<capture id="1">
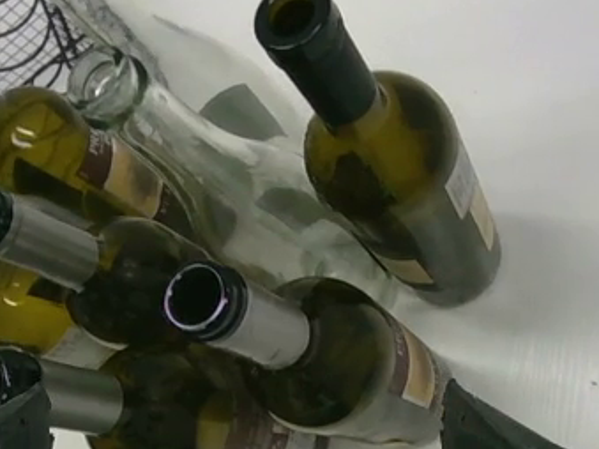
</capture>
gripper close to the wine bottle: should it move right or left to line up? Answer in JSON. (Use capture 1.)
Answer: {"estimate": "left"}
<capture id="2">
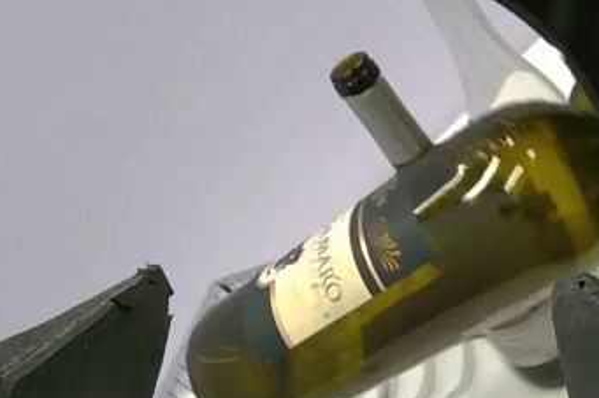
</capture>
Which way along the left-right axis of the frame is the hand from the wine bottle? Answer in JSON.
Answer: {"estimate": "left"}
